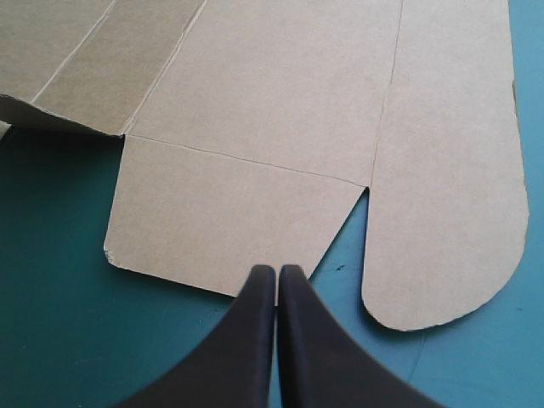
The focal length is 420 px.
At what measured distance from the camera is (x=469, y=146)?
29.9cm

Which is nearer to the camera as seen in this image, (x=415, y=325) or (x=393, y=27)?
(x=415, y=325)

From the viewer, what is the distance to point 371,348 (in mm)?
226

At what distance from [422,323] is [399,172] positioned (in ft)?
0.329

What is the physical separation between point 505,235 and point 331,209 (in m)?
0.104

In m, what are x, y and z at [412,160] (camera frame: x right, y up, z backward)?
(0.098, 0.017, -0.291)

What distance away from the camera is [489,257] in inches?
9.76

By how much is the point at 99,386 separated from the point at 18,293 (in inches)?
3.10

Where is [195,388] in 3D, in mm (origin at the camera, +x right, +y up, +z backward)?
(-11, -31, -64)

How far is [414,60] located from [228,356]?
332 millimetres

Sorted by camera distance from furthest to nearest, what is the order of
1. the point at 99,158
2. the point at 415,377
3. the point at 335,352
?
the point at 99,158, the point at 415,377, the point at 335,352

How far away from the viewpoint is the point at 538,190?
27.0 cm

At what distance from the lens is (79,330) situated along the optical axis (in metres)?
0.239

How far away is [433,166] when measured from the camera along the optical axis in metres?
0.287

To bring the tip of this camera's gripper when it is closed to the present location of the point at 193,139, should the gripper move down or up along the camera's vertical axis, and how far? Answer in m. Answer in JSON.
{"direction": "up", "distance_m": 0.065}

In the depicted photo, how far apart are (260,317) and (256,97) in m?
0.261

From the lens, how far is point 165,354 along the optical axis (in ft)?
0.754

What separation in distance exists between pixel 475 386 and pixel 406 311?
1.84 inches

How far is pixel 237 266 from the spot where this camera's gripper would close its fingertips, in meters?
0.131

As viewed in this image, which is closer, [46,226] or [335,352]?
[335,352]

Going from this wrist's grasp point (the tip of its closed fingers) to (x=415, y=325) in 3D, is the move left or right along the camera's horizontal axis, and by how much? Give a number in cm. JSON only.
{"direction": "right", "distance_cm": 7.6}

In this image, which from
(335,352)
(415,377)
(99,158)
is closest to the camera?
(335,352)

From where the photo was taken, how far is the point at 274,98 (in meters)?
0.329

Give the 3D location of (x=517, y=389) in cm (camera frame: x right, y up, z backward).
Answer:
(12.4, -10.3, -21.2)

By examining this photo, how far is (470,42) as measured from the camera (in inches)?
14.02

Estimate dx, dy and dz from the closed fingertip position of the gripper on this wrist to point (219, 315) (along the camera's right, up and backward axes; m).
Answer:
(-0.031, -0.043, -0.117)

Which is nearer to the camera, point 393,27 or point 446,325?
point 446,325
